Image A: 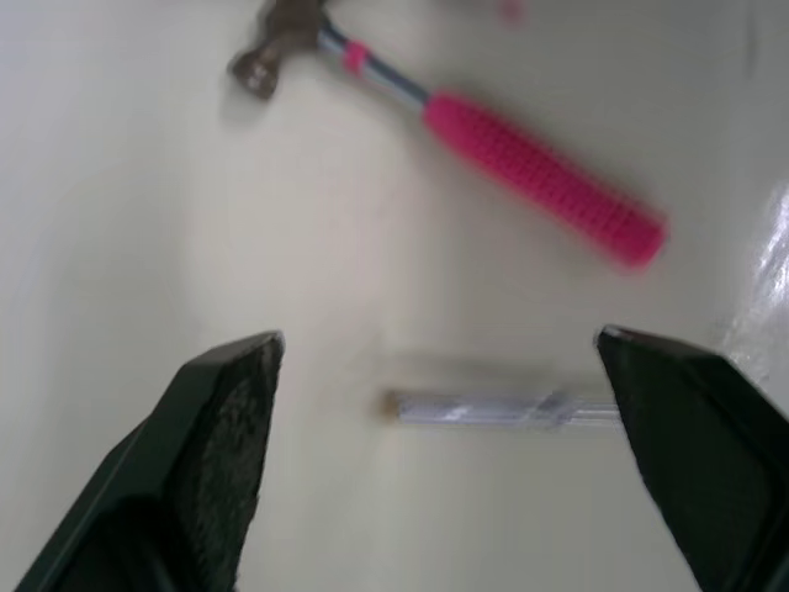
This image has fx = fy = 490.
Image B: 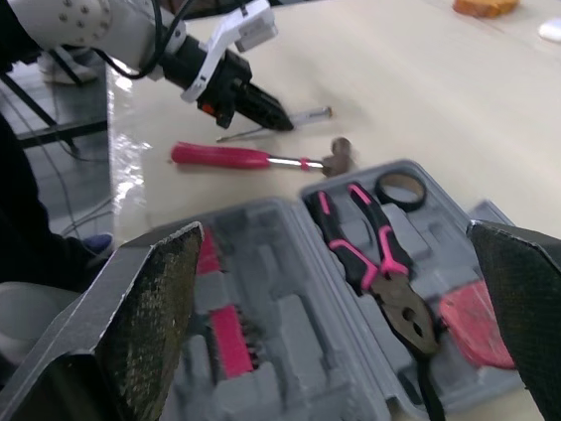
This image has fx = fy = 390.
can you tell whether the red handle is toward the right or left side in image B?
left
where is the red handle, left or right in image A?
right
